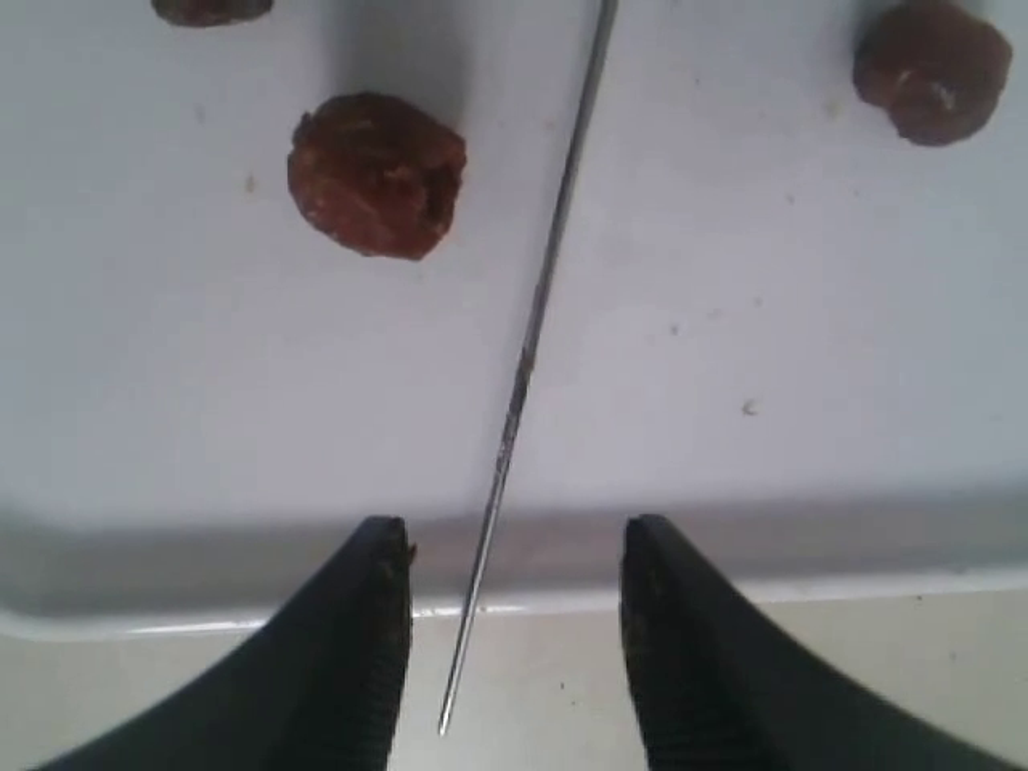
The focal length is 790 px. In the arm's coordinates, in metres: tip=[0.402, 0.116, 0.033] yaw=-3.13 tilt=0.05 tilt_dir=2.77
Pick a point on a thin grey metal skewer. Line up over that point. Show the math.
Thin grey metal skewer: at (498, 477)
Spot straight below the gripper: (507, 442)
Gap right in the picture ≈ -0.002 m
Gap up in the picture ≈ -0.008 m
Picture right, in the arm's axes = (cos(yaw), sin(yaw)) = (cos(-3.13), sin(-3.13)) = (-1.000, -0.012)
Picture up, in the arm's axes = (-sin(yaw), cos(yaw)) = (0.012, -1.000)
Move = gap right × picture right + gap up × picture up = -0.002 × (-1.000, -0.012) + (-0.008) × (0.012, -1.000) = (0.002, 0.008) m
New position = tip + move = (0.402, 0.116) + (0.002, 0.008) = (0.404, 0.124) m
Length of the move = √(0.002² + 0.008²) = 0.008 m
Lined up before the move (within 0.02 m)? 0.008 < 0.02, so yes
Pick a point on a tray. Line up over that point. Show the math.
Tray: at (783, 362)
Spot straight below the gripper: (507, 442)
Gap right in the picture ≈ 0.054 m
Gap up in the picture ≈ 0.017 m
Picture right, in the arm's axes = (cos(yaw), sin(yaw)) = (cos(-3.13), sin(-3.13)) = (-1.000, -0.012)
Picture up, in the arm's axes = (-sin(yaw), cos(yaw)) = (0.012, -1.000)
Move = gap right × picture right + gap up × picture up = 0.054 × (-1.000, -0.012) + 0.017 × (0.012, -1.000) = (-0.054, -0.018) m
New position = tip + move = (0.402, 0.116) + (-0.054, -0.018) = (0.348, 0.098) m
Length of the move = √((-0.054)² + (-0.018)²) = 0.057 m
Lined up before the move (within 0.02 m)? 0.057 ≥ 0.02, so no
